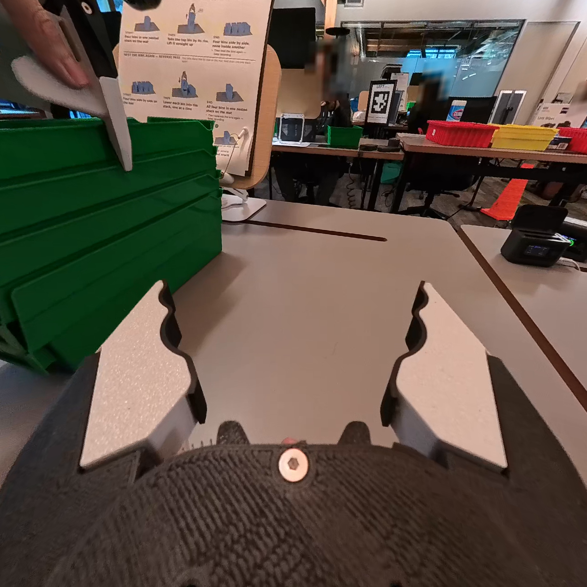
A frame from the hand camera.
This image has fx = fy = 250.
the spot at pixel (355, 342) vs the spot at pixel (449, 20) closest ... The spot at pixel (355, 342)
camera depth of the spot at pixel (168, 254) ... 0.302 m
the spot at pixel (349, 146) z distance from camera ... 1.605 m
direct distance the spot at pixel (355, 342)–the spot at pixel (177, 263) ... 0.246 m
